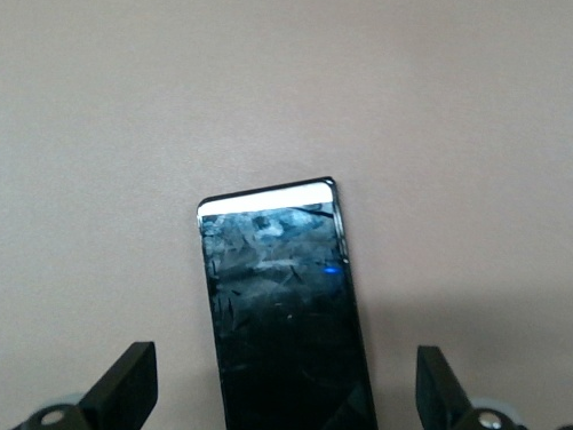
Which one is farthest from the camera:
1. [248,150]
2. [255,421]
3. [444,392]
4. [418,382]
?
[248,150]

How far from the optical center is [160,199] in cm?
24.0

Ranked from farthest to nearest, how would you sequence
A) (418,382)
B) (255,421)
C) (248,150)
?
(248,150), (255,421), (418,382)

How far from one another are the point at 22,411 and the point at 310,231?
0.17 metres

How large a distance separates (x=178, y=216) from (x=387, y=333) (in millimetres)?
123

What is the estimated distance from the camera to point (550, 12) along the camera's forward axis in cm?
22.5

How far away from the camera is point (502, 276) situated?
21.9 centimetres

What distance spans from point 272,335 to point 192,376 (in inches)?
2.00

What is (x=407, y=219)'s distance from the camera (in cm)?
22.6

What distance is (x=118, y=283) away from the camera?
0.24 metres

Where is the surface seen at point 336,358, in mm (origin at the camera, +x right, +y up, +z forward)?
(24, -68, 212)

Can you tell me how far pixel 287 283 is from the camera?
21.5 cm

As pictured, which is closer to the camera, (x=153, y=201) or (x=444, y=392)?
(x=444, y=392)

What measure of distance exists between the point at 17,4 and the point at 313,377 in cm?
26.1

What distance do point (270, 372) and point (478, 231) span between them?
0.412 feet

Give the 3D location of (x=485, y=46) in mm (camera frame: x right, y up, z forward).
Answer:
(108, 91, 228)

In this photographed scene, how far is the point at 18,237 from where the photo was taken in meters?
0.25

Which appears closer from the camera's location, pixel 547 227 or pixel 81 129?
pixel 547 227

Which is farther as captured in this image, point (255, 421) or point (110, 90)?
point (110, 90)

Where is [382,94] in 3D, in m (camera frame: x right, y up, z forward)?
(0.052, 0.065, 0.232)

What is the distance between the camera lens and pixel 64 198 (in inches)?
9.66

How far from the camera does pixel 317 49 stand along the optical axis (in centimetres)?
23.7

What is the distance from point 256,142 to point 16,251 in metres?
0.14
